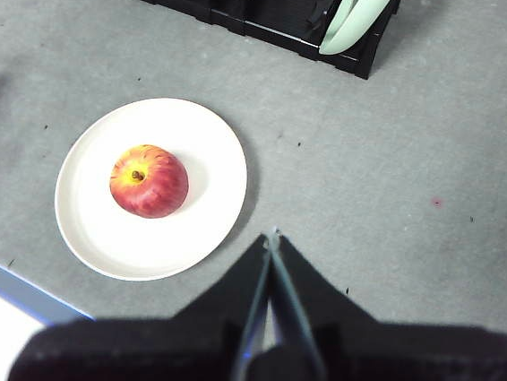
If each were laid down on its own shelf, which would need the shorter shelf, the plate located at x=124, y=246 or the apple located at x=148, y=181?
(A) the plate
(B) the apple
(B) the apple
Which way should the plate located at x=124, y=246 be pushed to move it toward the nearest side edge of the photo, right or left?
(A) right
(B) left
(B) left
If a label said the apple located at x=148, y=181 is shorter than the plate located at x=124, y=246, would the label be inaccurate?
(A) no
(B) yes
(A) no
